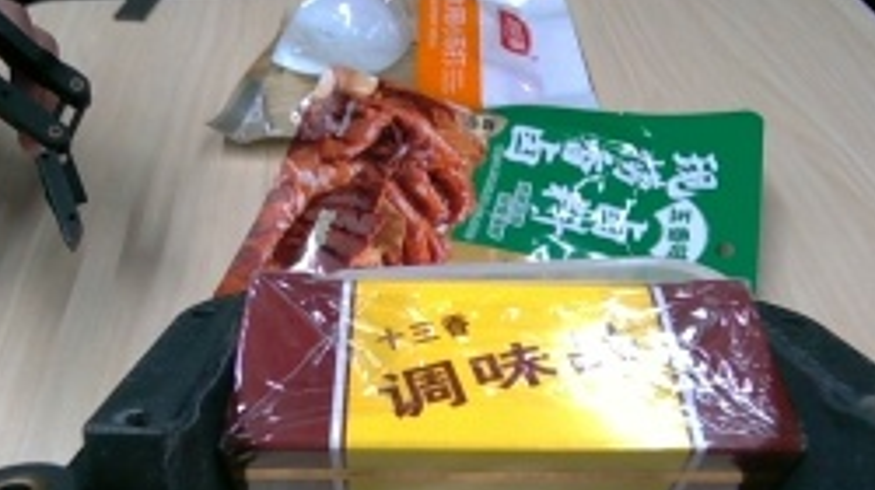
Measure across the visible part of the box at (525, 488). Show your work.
Actual span ≈ 5.4 cm
Edge pixels: (246, 488), (764, 488)
Span in pixels = 764 − 246 = 518 px
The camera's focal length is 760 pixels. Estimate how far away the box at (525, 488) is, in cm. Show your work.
Depth = focal length × actual span / span in pixels = 760 × 5.4 / 518 = 7.9 cm
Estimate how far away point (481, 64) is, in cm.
43.4
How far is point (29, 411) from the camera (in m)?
0.301
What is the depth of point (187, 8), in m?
0.532
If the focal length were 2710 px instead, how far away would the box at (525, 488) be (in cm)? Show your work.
Depth = focal length × actual span / span in pixels = 2710 × 5.4 / 518 = 28.3 cm
